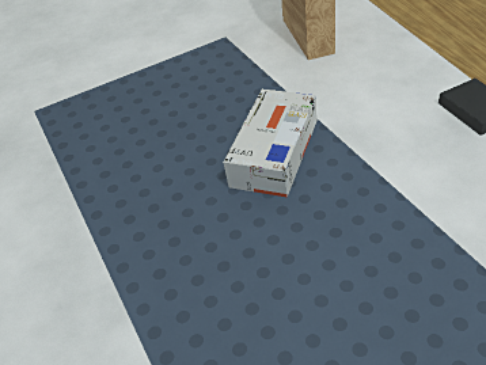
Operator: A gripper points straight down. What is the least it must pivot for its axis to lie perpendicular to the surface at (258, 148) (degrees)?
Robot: ~0 deg
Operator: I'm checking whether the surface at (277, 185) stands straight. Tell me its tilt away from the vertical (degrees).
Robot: ~0 deg
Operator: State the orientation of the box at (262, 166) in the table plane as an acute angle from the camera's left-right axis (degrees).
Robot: ~70 deg
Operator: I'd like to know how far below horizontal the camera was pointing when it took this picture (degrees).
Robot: ~45 deg
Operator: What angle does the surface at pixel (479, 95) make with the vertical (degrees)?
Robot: ~90 deg
